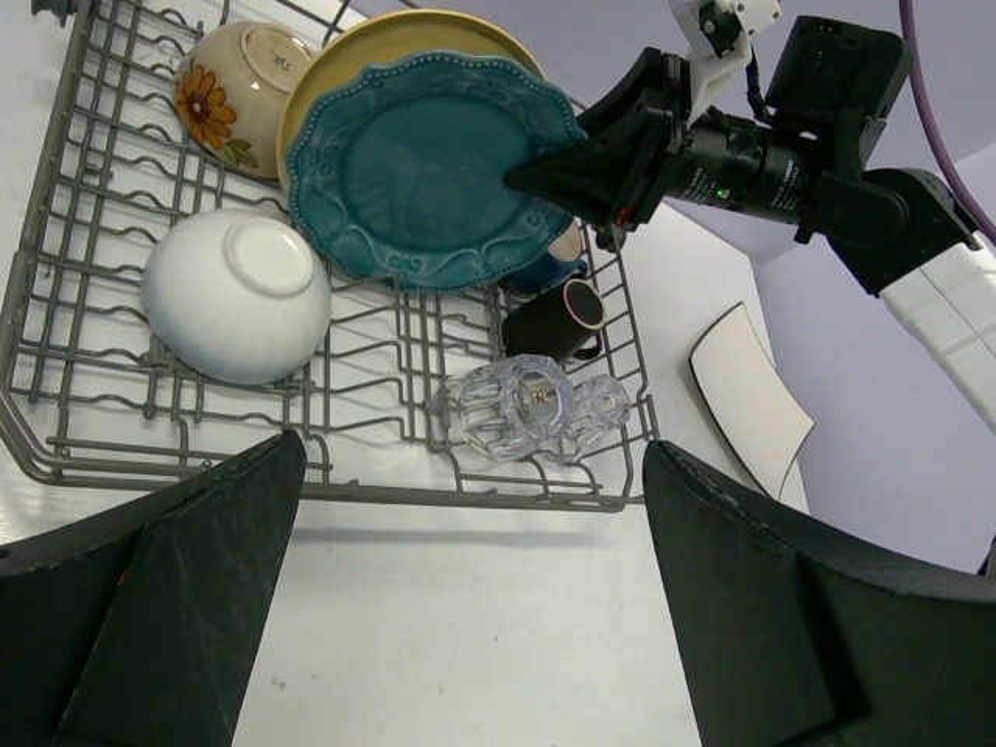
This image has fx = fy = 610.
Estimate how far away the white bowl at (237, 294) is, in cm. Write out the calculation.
Physical size ≈ 10.2 cm
Edges: (200, 369), (274, 220)
Size in pixels = √((274 - 200)² + (369 - 220)²) = 166 px
Depth = focal length · physical size / size in pixels = 610 · 10.2 / 166 = 37.5 cm
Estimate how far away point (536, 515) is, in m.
0.53
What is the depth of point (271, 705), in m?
0.35
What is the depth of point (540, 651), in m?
0.48
